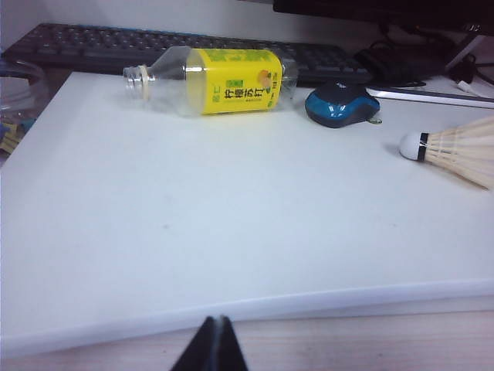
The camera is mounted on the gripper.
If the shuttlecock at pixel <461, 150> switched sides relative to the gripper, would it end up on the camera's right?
no

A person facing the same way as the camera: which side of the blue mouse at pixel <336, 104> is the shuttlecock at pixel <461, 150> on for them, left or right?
right

